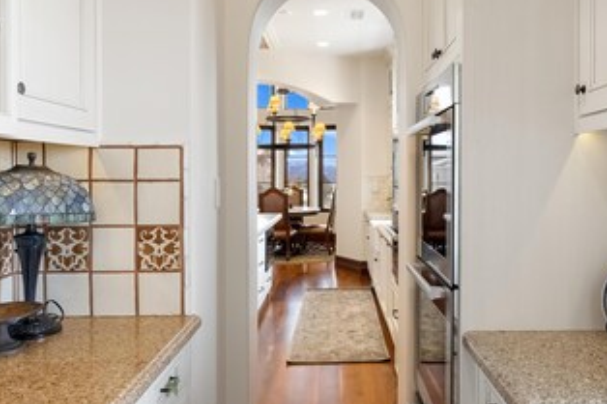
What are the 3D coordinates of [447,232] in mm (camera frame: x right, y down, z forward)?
(485, 103, 1776)

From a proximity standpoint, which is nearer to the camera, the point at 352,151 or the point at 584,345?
the point at 584,345

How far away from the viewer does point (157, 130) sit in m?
1.95

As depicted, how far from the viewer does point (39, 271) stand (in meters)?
1.88

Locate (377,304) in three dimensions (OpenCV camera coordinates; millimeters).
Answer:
(789, 1056, 5583)

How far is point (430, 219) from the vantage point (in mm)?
2076

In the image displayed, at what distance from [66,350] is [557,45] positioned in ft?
5.61

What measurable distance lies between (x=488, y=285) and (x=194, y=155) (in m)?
1.10

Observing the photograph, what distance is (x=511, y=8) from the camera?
165 centimetres

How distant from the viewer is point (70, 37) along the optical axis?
1758mm

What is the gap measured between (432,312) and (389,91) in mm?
5892

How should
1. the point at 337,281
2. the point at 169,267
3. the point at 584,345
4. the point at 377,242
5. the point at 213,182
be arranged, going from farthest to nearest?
the point at 337,281, the point at 377,242, the point at 213,182, the point at 169,267, the point at 584,345

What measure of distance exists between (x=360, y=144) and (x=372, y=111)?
50cm

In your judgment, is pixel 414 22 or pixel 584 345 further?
pixel 414 22

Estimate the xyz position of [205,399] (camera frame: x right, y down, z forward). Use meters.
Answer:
(-0.37, 0.77, 2.18)

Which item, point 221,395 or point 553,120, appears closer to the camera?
point 553,120

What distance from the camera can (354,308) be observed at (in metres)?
5.57

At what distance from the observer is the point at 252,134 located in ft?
8.49

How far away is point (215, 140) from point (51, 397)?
52.8 inches

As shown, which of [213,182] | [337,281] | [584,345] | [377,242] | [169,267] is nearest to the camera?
[584,345]

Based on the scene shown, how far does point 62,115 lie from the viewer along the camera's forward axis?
1.68 meters

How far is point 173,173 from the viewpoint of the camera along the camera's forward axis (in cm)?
195

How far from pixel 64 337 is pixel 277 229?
722 centimetres
